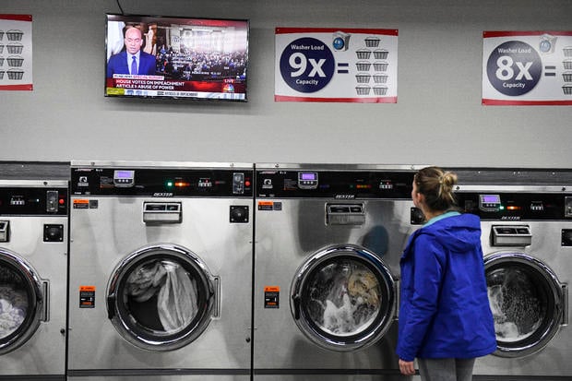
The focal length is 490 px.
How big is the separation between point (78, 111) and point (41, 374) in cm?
182

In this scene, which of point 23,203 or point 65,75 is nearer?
point 23,203

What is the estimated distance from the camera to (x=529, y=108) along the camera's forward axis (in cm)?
371

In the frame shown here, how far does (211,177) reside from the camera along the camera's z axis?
9.23 feet

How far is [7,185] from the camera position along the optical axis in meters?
2.77

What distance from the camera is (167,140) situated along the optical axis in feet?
11.8

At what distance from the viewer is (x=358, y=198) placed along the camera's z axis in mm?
2857

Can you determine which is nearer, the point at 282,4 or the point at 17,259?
the point at 17,259

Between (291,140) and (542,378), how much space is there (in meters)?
2.24

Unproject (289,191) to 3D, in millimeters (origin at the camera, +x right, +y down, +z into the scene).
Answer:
(19, 5, 2832)

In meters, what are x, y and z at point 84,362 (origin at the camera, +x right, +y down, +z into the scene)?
(-1.14, 0.97, 2.76)

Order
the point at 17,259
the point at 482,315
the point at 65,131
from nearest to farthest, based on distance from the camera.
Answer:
the point at 482,315 → the point at 17,259 → the point at 65,131

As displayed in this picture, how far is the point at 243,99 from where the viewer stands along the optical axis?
3.46 meters

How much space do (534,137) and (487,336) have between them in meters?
2.22

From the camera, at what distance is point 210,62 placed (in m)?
3.44

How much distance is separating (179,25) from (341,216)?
5.90 ft

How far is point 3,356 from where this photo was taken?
9.07 ft

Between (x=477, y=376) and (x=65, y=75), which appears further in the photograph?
(x=65, y=75)

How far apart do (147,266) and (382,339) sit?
1.44 m

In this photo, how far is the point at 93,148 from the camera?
357 cm

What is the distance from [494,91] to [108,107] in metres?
2.88

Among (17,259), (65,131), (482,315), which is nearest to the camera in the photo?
(482,315)

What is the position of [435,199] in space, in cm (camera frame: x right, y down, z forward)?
(64, 4, 209)
